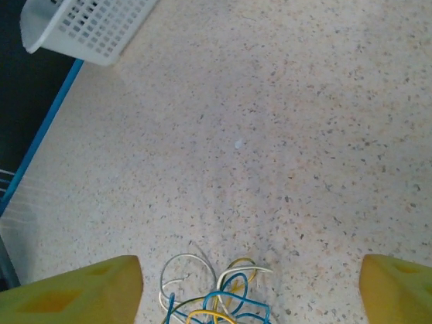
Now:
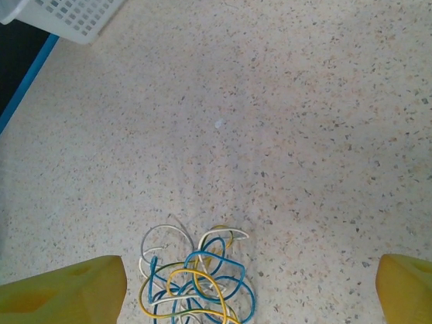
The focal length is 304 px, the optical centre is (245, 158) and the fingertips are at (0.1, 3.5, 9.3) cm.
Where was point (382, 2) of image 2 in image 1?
[413, 3]
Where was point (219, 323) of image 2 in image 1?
out of view
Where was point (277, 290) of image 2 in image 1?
out of view
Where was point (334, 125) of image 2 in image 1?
[365, 144]
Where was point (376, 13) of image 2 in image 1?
[407, 15]
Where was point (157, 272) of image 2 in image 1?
[176, 308]
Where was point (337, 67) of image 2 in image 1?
[364, 78]
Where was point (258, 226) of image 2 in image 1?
[283, 257]
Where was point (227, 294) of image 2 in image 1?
out of view
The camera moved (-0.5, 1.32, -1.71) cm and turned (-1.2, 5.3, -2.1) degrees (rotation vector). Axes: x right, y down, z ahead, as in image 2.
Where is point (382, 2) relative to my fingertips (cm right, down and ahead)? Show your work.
Same point in image 1: (413, 3)
Lens distortion: small
Corrected for the turn = (413, 3) rotated by (1.2, -5.3, 2.1) degrees = (385, 8)
Disparity in y = 8 - 2 = 6 px, too small to triangulate
Depth ~ 24.1 cm
Right of the camera = (x - centre x) * depth / focal length = (382 - 245) * 24.1 / 304 = 10.9 cm
Down from the camera = (y - centre y) * depth / focal length = (2 - 158) * 24.1 / 304 = -12.4 cm
From the fingertips = (right, down, depth) - fingertips = (10.9, -12.4, 24.1) - (0.1, 3.5, 9.3) = (10.8, -15.9, 14.8) cm
If I closed now, would that point be between the fingertips? no
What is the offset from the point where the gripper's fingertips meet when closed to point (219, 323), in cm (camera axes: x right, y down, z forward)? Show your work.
Same point in image 1: out of view, so can't triangulate
Depth ~ 21.2 cm
Right of the camera = (x - centre x) * depth / focal length = (219 - 245) * 21.2 / 304 = -1.8 cm
Down from the camera = (y - centre y) * depth / focal length = (323 - 158) * 21.2 / 304 = 11.5 cm
From the fingertips = (right, down, depth) - fingertips = (-1.8, 11.5, 21.2) - (0.1, 3.5, 9.3) = (-1.9, 8.0, 11.9) cm
If I closed now, would that point be between the fingertips? no
